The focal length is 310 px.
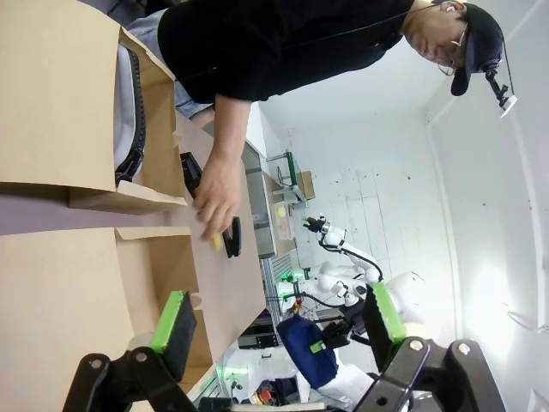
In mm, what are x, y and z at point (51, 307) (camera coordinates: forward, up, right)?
(212, -84, -194)

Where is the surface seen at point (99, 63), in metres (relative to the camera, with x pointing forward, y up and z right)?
(0.299, 0.175, -0.208)

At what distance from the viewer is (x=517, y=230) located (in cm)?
182.4

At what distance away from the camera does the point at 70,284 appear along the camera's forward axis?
238 millimetres

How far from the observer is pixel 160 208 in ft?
1.526

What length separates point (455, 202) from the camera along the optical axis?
2.819m

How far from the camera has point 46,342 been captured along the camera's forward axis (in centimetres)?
19.7

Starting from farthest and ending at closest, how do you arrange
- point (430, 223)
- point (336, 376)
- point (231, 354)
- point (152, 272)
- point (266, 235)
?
point (430, 223) > point (266, 235) > point (231, 354) > point (336, 376) > point (152, 272)

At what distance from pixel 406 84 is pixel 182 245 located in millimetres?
2896

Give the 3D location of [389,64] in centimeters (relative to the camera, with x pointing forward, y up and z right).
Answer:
(237.0, 126.3, 99.3)

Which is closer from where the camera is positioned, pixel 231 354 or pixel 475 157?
pixel 231 354

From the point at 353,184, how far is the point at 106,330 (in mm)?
3182

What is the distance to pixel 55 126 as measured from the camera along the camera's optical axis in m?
0.241

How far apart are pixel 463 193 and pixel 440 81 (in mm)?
1128

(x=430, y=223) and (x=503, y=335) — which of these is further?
(x=430, y=223)

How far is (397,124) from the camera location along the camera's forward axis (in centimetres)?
322.6

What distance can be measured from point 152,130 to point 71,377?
0.424m

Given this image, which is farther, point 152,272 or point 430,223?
point 430,223

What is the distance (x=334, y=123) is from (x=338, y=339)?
9.727 ft

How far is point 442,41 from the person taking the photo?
57.5 centimetres

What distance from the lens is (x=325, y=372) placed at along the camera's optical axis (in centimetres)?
72.8

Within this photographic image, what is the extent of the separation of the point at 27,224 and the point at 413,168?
11.281 ft

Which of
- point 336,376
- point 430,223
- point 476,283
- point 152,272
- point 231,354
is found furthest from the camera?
point 430,223
